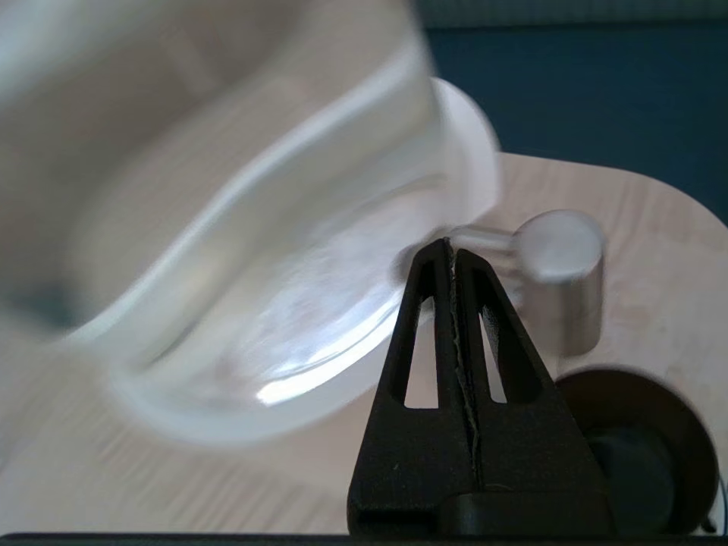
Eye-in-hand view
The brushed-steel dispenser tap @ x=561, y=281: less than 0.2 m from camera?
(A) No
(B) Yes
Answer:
(B) Yes
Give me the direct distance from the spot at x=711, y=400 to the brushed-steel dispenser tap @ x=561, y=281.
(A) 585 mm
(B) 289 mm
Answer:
(B) 289 mm
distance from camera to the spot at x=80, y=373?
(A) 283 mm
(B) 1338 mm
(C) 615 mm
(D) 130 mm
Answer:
(C) 615 mm
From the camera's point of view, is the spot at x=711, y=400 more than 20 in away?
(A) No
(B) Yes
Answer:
(A) No
